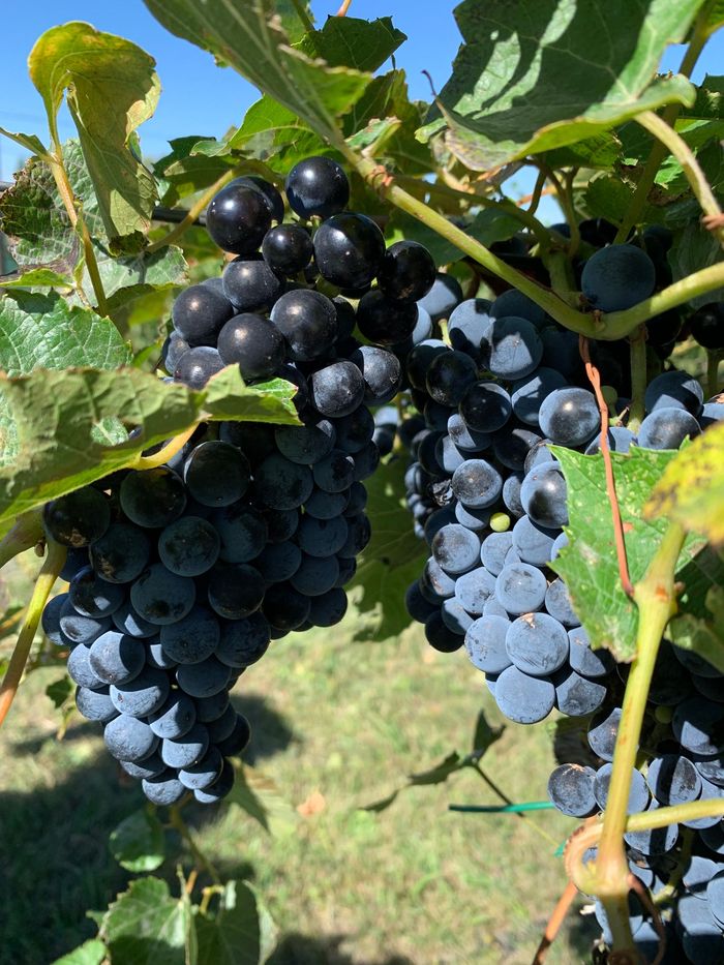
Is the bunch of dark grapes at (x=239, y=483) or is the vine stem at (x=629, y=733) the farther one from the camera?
the bunch of dark grapes
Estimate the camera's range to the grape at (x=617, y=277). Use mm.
296 mm
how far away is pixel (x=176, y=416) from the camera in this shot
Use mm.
266 mm
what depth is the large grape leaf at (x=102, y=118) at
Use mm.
339 mm
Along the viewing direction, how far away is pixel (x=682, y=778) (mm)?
302 mm
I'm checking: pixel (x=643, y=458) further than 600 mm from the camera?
no
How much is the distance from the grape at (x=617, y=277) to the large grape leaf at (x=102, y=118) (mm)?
150 mm
